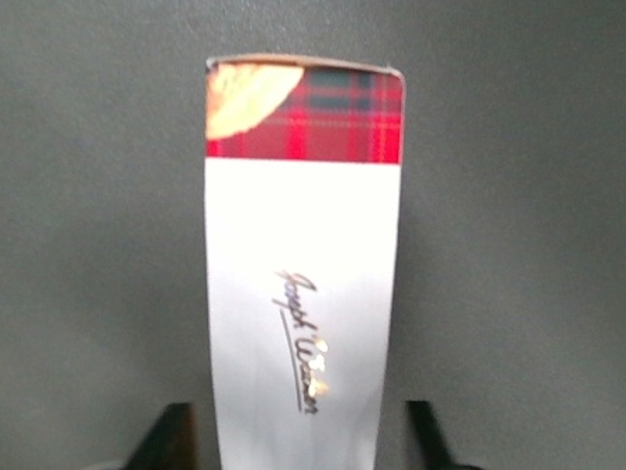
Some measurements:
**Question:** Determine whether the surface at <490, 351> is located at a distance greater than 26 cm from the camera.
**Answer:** No.

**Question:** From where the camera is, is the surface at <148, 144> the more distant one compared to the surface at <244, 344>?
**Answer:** Yes.

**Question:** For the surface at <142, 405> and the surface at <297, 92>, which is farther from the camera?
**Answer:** The surface at <142, 405>.

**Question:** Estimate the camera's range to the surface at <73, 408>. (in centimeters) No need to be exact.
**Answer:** Approx. 20 cm.

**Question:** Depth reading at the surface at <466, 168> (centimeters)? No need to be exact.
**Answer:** Approx. 19 cm.

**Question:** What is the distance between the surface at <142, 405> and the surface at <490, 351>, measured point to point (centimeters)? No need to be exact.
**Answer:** Approx. 13 cm.

